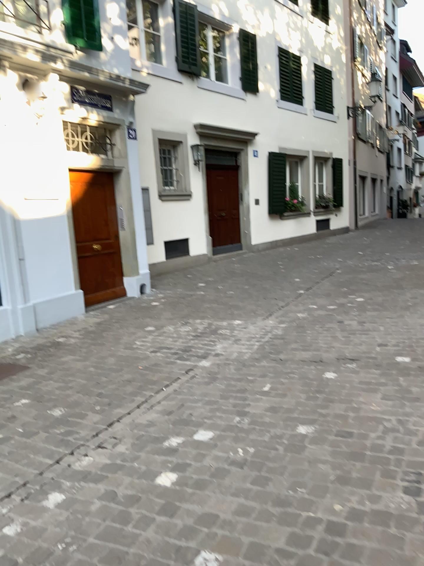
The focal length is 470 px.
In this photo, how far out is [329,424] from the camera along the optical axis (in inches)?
103

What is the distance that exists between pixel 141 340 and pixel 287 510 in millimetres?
2872

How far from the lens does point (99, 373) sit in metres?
3.80

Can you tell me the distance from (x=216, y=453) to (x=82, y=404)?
1.20 meters

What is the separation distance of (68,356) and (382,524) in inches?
124

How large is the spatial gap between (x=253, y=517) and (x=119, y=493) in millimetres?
652

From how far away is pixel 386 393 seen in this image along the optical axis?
9.66ft

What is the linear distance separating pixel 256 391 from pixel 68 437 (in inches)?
48.7

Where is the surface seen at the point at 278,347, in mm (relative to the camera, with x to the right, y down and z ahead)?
(590, 616, 4137)

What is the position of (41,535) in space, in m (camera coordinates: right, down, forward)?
(-0.70, 1.07, 1.95)

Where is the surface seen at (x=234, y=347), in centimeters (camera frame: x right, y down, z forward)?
(21, 63, 425)

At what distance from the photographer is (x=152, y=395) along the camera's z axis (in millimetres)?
3305

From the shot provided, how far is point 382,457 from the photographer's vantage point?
2242mm

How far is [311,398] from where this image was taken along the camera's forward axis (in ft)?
9.86

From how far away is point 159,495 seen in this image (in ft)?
7.00

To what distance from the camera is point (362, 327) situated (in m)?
4.48

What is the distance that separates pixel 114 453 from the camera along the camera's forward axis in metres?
2.56
